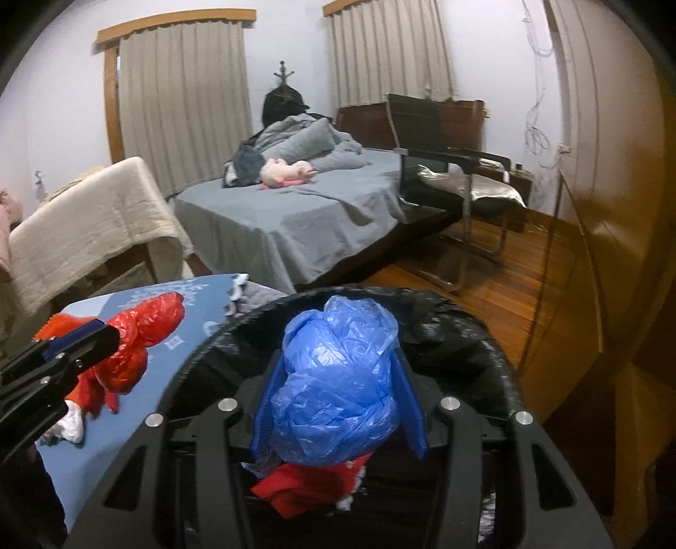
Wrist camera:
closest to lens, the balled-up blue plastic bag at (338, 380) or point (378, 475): the balled-up blue plastic bag at (338, 380)
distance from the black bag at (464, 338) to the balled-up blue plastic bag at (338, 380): 0.177 meters
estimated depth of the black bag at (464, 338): 0.225 meters
